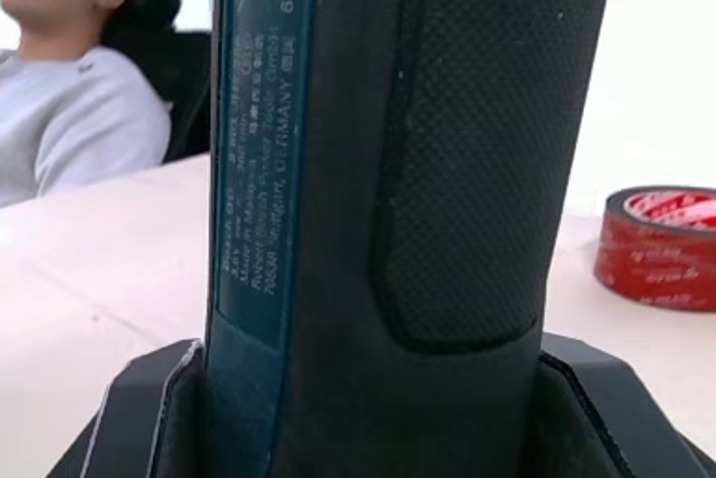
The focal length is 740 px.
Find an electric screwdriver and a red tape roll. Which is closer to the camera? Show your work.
Electric screwdriver: at (405, 51), depth ≈ 5.9 cm
Red tape roll: at (679, 247), depth ≈ 43.2 cm
Compare the depths: 5.9 < 43.2
Closer to the camera: electric screwdriver
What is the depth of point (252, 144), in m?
0.067
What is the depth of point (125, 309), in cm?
46.7
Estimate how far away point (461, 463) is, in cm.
7.3
